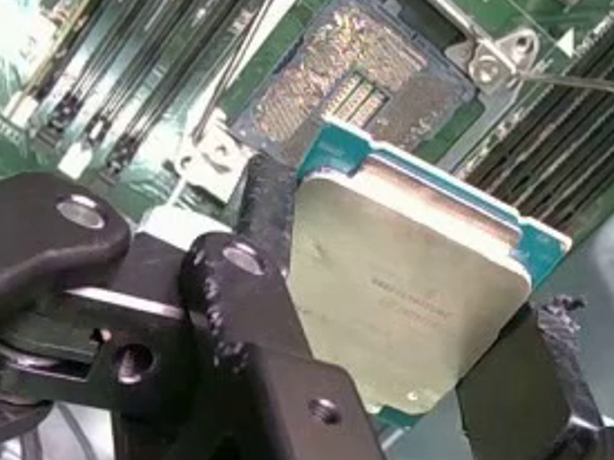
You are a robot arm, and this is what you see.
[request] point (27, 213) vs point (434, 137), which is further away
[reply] Point (434, 137)
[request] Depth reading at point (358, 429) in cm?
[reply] 8.2 cm
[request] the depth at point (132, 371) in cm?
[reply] 10.6 cm
